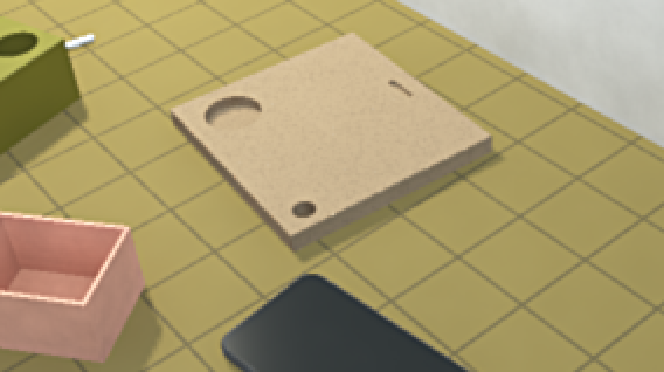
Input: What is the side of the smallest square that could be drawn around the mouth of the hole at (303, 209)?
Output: 0.016 m
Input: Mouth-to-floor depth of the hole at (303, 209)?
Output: 0.010 m
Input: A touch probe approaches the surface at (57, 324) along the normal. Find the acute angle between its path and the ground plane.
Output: 0 degrees
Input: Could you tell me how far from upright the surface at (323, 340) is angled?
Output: 90 degrees
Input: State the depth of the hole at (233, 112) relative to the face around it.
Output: 0.009 m
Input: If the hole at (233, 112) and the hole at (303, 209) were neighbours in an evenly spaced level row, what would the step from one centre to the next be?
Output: 0.119 m
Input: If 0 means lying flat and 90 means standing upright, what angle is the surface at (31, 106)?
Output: 90 degrees
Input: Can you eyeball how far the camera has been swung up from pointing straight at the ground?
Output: 50 degrees
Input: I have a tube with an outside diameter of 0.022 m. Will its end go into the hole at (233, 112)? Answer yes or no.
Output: yes
